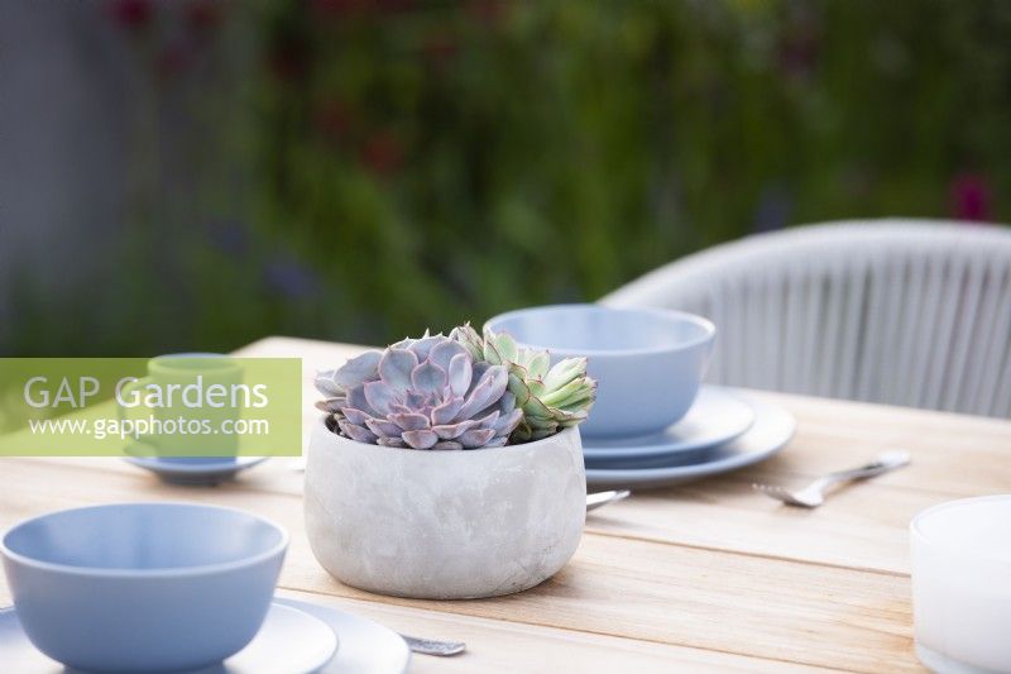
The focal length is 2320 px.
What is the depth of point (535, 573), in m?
1.394
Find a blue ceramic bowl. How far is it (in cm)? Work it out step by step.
Pixel: (622, 358)
Opposite edges: (496, 318), (698, 386)
Size in the image = sqrt((698 - 496)**2 + (386 - 318)**2) = 213 px
Actual size ~ 15.1 cm
Distance = focal length * actual size / size in the image = 2320 * 15.1 / 213 = 164.5 cm
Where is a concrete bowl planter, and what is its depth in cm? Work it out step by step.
Pixel: (444, 514)
Opposite edges: (307, 516), (585, 514)
Size in the image = sqrt((585 - 307)**2 + (516 - 514)**2) = 278 px
Actual size ~ 16.5 cm
Distance = focal length * actual size / size in the image = 2320 * 16.5 / 278 = 137.7 cm
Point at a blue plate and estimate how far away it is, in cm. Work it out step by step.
Pixel: (708, 462)
Opposite edges: (589, 484), (796, 424)
Size in the image = sqrt((796 - 589)**2 + (484 - 424)**2) = 216 px
Actual size ~ 15.2 cm
Distance = focal length * actual size / size in the image = 2320 * 15.2 / 216 = 163.3 cm
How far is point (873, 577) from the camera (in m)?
1.442
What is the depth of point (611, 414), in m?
1.623
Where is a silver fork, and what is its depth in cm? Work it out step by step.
Pixel: (833, 479)
Opposite edges: (756, 490), (908, 458)
Size in the image = sqrt((908 - 756)**2 + (490 - 458)**2) = 155 px
Actual size ~ 10.7 cm
Distance = focal length * actual size / size in the image = 2320 * 10.7 / 155 = 160.2 cm
